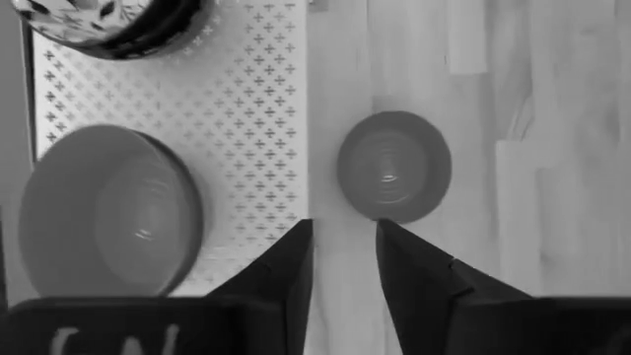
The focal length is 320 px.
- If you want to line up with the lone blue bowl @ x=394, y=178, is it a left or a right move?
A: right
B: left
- A
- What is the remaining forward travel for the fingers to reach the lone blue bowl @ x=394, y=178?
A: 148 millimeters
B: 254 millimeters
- B
